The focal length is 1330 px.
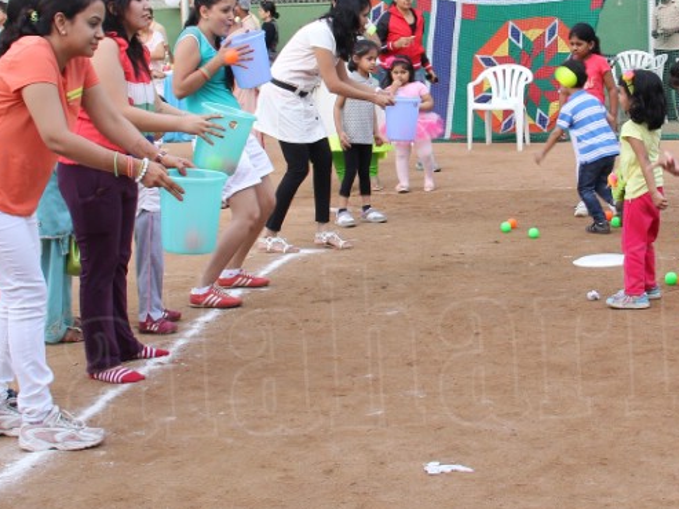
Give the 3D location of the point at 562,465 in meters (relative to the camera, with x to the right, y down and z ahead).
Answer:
(0.79, 0.75, 4.75)

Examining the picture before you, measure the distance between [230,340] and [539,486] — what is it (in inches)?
103

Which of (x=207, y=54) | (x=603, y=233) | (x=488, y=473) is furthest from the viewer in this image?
(x=603, y=233)

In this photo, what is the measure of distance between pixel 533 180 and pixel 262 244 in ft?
13.0

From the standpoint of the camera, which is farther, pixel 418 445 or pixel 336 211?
pixel 336 211

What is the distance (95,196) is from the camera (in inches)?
235

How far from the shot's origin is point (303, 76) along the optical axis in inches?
344

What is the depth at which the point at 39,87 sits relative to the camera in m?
4.88

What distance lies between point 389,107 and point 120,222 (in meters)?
5.99

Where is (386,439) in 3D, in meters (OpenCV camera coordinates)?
(0.18, 0.71, 5.17)

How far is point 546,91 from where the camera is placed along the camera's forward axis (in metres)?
15.7

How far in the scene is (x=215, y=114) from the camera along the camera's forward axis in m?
7.15

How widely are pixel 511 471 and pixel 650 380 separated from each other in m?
1.31

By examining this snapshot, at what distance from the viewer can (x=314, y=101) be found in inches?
361

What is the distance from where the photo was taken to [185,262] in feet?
30.2

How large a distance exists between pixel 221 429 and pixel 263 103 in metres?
3.85

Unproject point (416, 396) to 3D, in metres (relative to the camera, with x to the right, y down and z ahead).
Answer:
(0.33, 0.60, 5.70)

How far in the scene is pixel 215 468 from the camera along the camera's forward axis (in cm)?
493

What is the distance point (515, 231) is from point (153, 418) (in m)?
4.84

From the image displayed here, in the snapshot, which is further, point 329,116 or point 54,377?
point 329,116

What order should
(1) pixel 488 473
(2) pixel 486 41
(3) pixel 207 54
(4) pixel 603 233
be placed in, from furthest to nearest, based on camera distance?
(2) pixel 486 41
(4) pixel 603 233
(3) pixel 207 54
(1) pixel 488 473

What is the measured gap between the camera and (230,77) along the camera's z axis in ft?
25.2

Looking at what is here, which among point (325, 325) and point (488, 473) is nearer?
point (488, 473)
